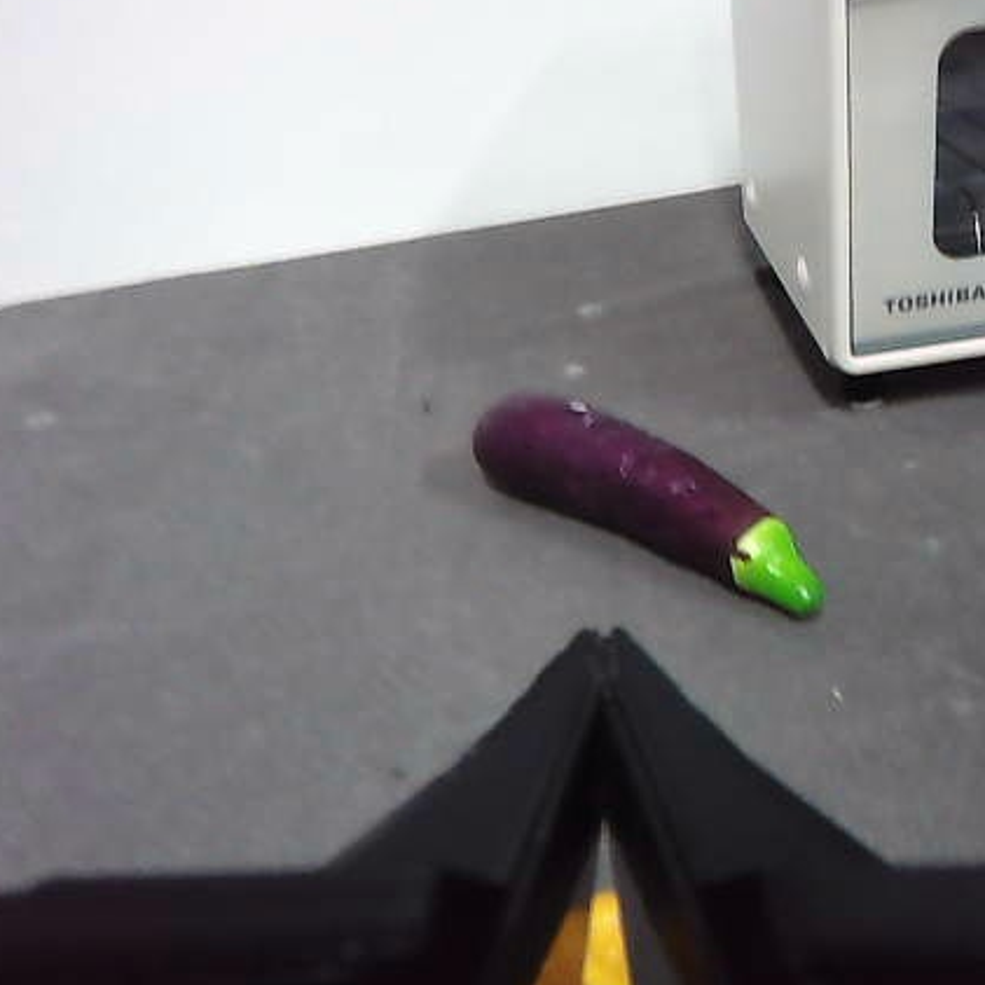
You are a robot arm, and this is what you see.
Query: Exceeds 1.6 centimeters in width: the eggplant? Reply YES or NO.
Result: YES.
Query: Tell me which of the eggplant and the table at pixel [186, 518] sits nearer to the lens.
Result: The eggplant.
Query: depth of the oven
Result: 44.8 centimeters.
